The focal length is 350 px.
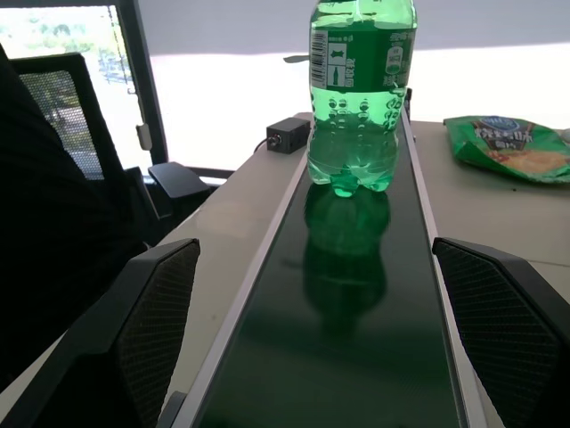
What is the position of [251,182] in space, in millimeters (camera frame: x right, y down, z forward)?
(-42, -41, 446)

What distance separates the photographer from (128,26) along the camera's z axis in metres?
1.00

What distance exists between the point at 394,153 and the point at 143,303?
0.21 metres

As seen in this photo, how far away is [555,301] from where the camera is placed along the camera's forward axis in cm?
6.4

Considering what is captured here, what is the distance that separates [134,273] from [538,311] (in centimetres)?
7.7

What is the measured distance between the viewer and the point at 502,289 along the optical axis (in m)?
0.07

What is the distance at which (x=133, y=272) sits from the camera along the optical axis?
7.4 cm

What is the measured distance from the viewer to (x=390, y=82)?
0.21m

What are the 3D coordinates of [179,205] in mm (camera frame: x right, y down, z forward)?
(-189, -17, 634)

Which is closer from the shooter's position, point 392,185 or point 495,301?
point 495,301

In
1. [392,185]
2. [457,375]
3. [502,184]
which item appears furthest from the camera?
[502,184]

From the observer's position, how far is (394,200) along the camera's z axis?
240mm

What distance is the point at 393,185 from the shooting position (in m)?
0.26

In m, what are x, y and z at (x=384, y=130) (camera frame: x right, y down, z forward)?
(0.065, -0.055, 0.230)

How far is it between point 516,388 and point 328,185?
202 mm

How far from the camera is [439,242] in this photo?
101 millimetres

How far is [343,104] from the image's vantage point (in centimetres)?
22.0

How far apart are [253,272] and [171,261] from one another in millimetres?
97

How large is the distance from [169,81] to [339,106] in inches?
36.12

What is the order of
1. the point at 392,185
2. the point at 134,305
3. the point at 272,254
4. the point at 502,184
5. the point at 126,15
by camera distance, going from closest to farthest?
the point at 134,305 < the point at 272,254 < the point at 392,185 < the point at 502,184 < the point at 126,15

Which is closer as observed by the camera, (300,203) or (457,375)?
(457,375)

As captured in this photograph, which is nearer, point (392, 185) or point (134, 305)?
point (134, 305)

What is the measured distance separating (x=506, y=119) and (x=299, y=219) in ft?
1.43
